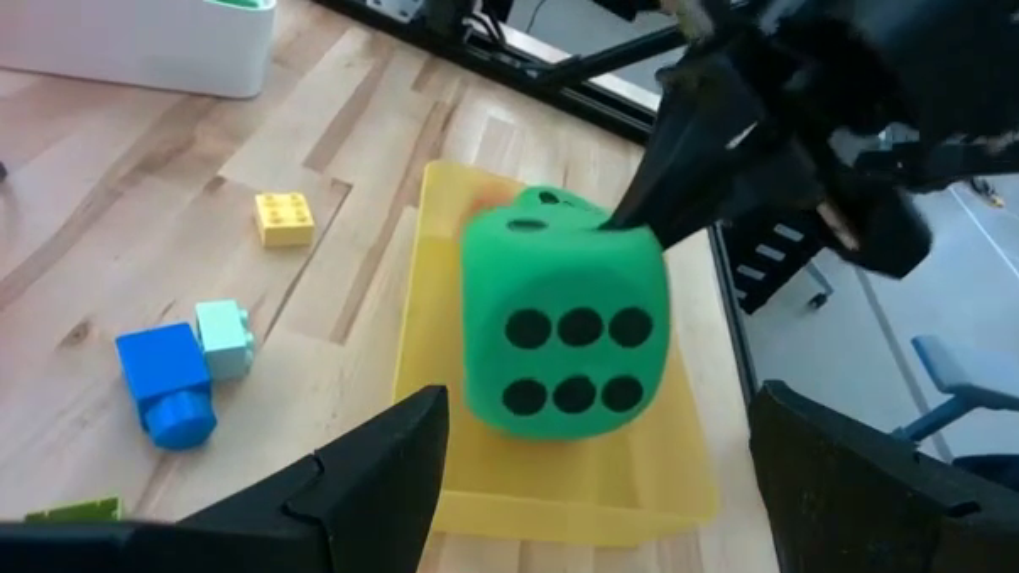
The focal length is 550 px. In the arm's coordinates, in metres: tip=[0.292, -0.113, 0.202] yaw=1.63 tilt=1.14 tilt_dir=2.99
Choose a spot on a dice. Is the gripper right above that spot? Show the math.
Dice: pixel (565, 279)
Spot straight below the gripper: below the image
Gap right in the image ≈ 0.015 m
Gap up in the image ≈ 0.079 m
Image right, in the arm's axes = (cos(yaw), sin(yaw)) = (cos(1.63), sin(1.63)) = (-0.059, 0.998)
Image up, in the arm's axes = (-sin(yaw), cos(yaw)) = (-0.998, -0.059)
Move = gap right · image right + gap up · image up = 0.015 · (-0.059, 0.998) + 0.079 · (-0.998, -0.059) = (-0.080, 0.010) m
Target = tip + move = (0.292, -0.113) + (-0.080, 0.010) = (0.212, -0.103) m
Distance to move = √((-0.080)² + 0.010²) = 0.081 m
Lined up (within 0.02 m)? 0.081 ≥ 0.02, so no
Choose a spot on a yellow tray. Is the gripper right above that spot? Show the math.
Yellow tray: pixel (617, 489)
Spot straight below the gripper: below the image
Gap right in the image ≈ 0.136 m
Gap up in the image ≈ 0.099 m
Image right, in the arm's axes = (cos(yaw), sin(yaw)) = (cos(1.63), sin(1.63)) = (-0.059, 0.998)
Image up, in the arm's axes = (-sin(yaw), cos(yaw)) = (-0.998, -0.059)
Move = gap right · image right + gap up · image up = 0.136 · (-0.059, 0.998) + 0.099 · (-0.998, -0.059) = (-0.107, 0.130) m
Target = tip + move = (0.292, -0.113) + (-0.107, 0.130) = (0.185, 0.017) m
Distance to move = √((-0.107)² + 0.130²) = 0.168 m
Lined up (within 0.02 m)? 0.168 ≥ 0.02, so no
